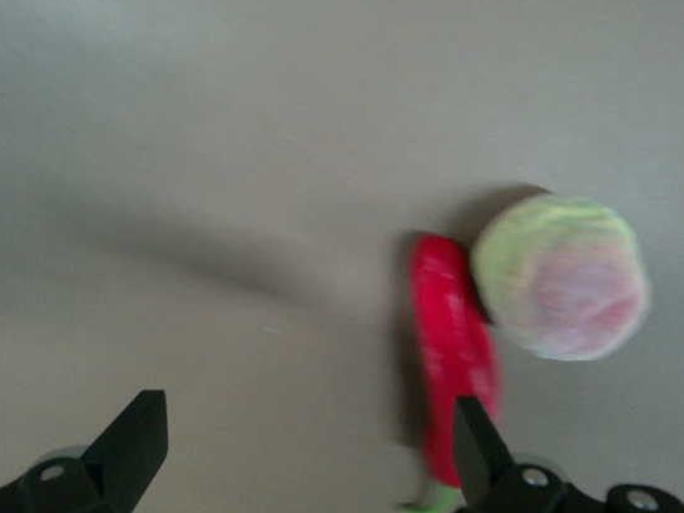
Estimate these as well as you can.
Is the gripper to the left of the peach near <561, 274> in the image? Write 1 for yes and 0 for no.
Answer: 1
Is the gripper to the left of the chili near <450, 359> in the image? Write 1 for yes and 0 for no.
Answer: 1
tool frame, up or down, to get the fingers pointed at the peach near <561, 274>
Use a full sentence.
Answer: In the tool frame, the vertical direction toward the peach near <561, 274> is up.
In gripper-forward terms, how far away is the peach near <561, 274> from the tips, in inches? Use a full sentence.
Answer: The along-axis distance from the fingertips to the peach near <561, 274> works out to 1.7in.
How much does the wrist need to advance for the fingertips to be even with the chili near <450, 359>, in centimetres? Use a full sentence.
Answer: The remaining forward travel before the fingers are even with the chili near <450, 359> is 8.3cm.
